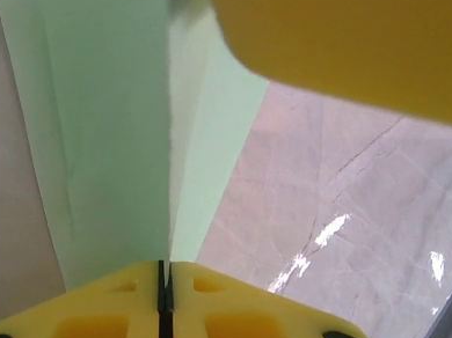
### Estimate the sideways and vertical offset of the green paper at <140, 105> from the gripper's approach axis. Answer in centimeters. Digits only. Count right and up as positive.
[-0.6, 2.7]

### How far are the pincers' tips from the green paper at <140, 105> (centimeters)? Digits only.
4.0

